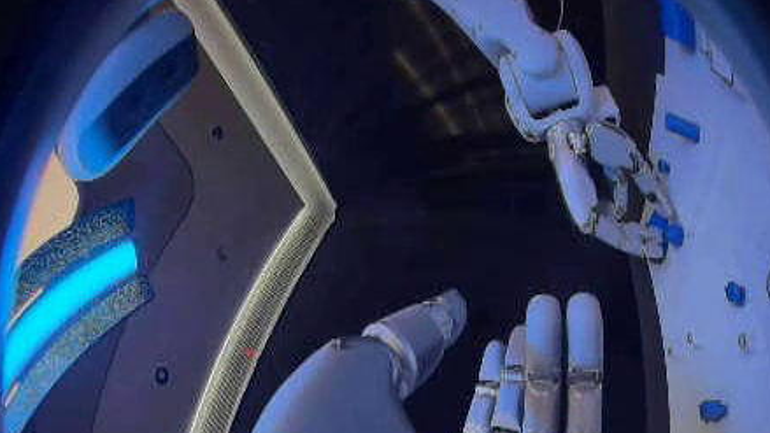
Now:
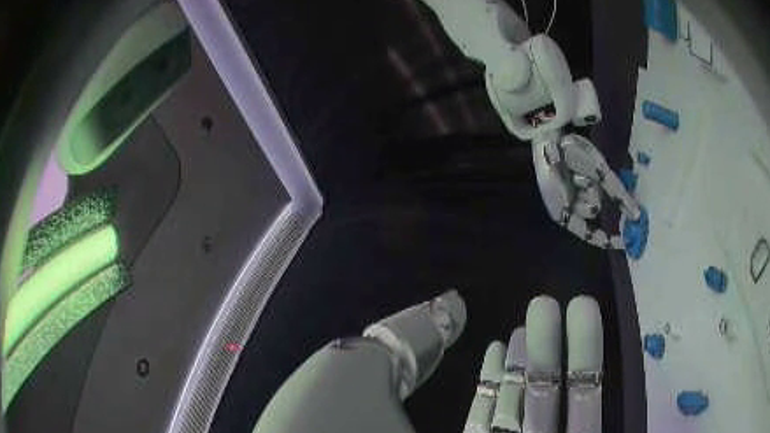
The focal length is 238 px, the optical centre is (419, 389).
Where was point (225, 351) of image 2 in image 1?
[242, 357]
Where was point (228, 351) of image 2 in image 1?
[246, 357]
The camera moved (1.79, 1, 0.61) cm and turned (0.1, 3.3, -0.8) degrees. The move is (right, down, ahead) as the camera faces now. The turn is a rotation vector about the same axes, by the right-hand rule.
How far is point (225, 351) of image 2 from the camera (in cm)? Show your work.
Same point in image 1: (242, 357)
Lens distortion: too large to triangulate
Estimated depth ≈ 103.5 cm
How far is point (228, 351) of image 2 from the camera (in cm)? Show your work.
Same point in image 1: (246, 357)
Lens distortion: too large to triangulate
Estimated depth ≈ 105.0 cm
